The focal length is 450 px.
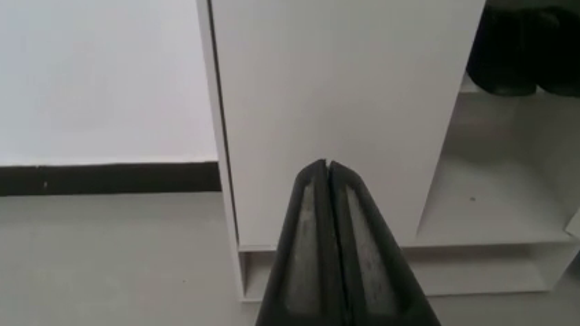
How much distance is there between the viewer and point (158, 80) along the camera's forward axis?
32.64 inches

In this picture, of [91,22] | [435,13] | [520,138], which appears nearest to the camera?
[435,13]

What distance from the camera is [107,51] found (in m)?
0.789

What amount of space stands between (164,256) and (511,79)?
26.19 inches

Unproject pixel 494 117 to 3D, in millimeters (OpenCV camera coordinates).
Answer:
(412, -91, 917)

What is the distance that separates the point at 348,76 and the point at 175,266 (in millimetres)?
536

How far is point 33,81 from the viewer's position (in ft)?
2.687

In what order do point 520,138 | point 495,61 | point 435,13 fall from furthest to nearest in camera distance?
point 520,138, point 495,61, point 435,13

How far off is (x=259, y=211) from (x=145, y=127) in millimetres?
386

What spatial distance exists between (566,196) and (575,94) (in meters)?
0.228

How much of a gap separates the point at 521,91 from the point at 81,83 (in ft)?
2.357

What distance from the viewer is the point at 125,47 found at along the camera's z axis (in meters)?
0.787

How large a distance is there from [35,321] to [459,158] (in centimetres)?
81.4

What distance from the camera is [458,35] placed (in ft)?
1.562

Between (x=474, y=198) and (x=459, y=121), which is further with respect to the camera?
(x=459, y=121)

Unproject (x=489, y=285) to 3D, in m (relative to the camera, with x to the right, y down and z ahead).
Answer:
(0.364, 0.223, 0.803)

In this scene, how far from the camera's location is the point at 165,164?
37.07 inches

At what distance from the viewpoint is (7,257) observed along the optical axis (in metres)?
0.857

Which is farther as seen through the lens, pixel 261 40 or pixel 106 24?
pixel 106 24

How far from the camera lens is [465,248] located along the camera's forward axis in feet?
2.788

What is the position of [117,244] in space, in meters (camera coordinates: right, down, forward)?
(-0.343, 0.161, 0.882)

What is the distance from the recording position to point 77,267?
2.769 feet

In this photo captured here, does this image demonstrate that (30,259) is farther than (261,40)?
Yes
